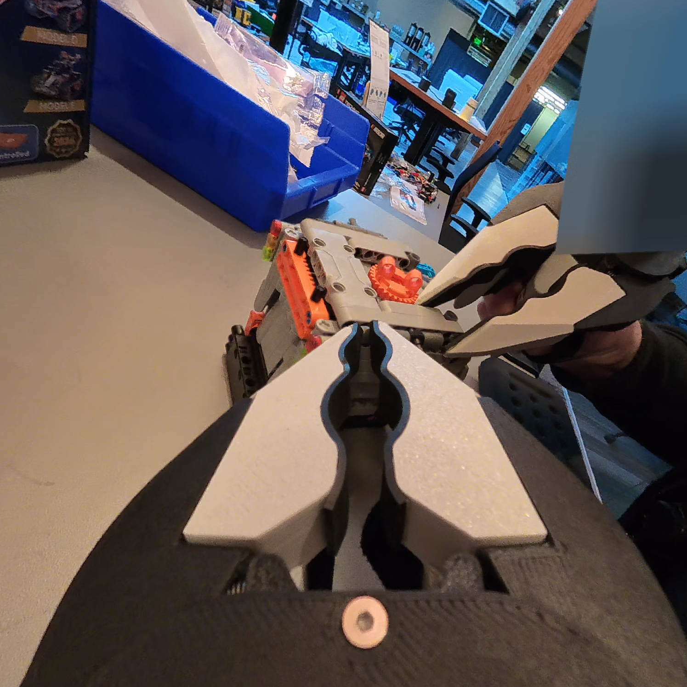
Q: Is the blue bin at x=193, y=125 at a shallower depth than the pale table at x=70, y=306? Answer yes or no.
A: no
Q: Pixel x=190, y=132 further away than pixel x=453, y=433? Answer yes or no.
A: yes
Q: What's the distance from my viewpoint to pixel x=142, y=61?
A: 12.8 in
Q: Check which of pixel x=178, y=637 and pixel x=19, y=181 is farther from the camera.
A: pixel x=19, y=181
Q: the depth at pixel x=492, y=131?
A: 135.2 in
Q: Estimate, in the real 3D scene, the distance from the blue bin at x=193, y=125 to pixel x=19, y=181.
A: 5.3 in
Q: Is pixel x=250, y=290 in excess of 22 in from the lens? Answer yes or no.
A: no
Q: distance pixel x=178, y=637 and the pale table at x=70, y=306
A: 9.1 in
